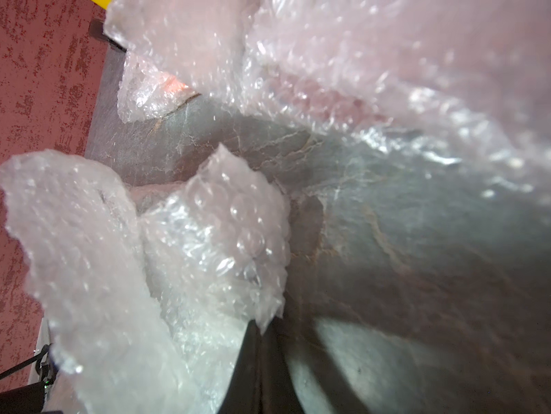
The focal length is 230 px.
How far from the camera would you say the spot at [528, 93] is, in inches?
1.7 in

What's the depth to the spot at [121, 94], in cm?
18.7 cm

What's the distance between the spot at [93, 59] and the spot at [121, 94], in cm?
53.9 cm

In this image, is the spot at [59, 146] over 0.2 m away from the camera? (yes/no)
yes

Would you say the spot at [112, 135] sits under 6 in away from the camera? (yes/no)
no

